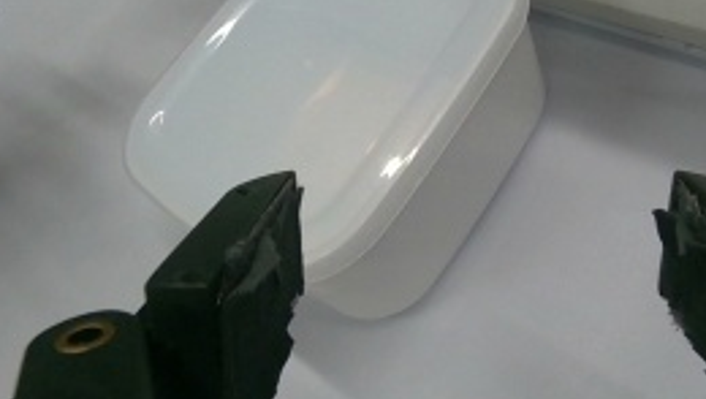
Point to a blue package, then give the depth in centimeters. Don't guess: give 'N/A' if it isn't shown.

N/A

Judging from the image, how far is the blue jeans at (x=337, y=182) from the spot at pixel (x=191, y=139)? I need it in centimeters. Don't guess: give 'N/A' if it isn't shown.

N/A

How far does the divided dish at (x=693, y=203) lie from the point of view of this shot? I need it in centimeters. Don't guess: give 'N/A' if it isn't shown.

N/A

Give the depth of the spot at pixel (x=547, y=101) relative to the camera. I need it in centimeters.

~21.9cm

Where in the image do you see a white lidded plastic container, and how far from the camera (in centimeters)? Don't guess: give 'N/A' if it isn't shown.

(x=335, y=109), 17.8cm

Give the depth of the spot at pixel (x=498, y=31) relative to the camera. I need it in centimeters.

~16.6cm

